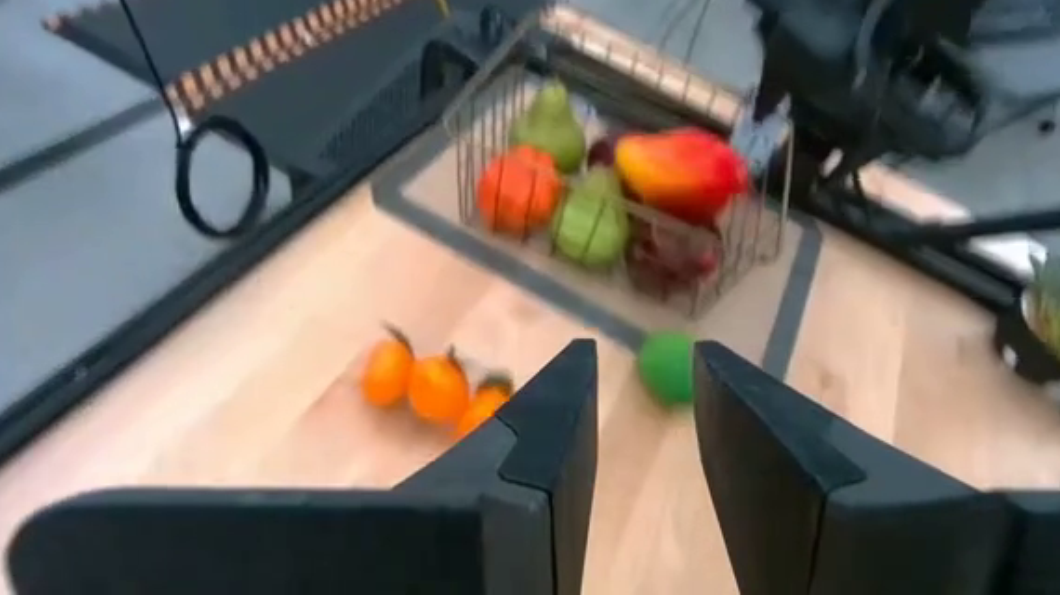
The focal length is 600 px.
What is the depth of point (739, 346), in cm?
55.4
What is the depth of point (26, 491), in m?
0.346
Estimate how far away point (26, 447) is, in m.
0.360
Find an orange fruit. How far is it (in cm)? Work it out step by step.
Position in the image: (519, 190)
Edges: (505, 232), (533, 147)
Size in the image = sqrt((533 - 505)^2 + (232 - 147)^2) = 89 px
Actual size: about 8.5 cm
Depth = focal length * actual size / size in the image = 600 * 8.5 / 89 = 57.3 cm
